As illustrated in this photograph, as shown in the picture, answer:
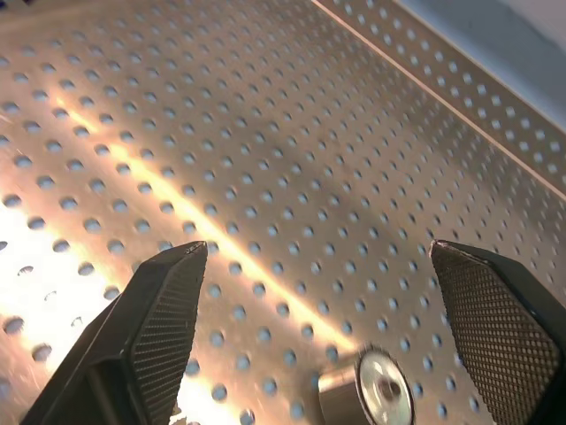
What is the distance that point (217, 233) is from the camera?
217 millimetres

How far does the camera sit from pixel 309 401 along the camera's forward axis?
0.609 feet

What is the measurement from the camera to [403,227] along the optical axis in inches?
10.84

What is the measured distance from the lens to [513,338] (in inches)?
2.69

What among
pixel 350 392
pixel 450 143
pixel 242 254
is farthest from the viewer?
pixel 450 143

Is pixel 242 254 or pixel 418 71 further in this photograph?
pixel 418 71

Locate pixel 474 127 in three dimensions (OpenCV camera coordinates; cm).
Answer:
(21.3, -9.2, 37.9)

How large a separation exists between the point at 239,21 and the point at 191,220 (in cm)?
21.3

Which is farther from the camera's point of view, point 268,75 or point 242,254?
point 268,75

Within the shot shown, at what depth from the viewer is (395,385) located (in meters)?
0.17

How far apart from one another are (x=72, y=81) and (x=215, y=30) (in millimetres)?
133

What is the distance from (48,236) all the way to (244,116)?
0.526 ft

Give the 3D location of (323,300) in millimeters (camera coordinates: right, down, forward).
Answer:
(28, 55, 218)

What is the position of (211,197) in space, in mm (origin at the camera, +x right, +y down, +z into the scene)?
(-43, -9, 228)

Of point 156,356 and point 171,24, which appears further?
point 171,24

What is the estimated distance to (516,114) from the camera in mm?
394

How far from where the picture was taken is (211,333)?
7.29 inches

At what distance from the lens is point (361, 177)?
0.946ft

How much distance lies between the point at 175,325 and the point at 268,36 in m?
0.32

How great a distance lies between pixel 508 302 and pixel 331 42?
1.147 feet

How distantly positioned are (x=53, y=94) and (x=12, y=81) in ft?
0.07

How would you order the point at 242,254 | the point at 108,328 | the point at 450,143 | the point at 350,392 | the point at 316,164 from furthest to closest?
the point at 450,143
the point at 316,164
the point at 242,254
the point at 350,392
the point at 108,328

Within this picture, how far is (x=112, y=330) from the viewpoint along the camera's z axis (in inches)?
2.46
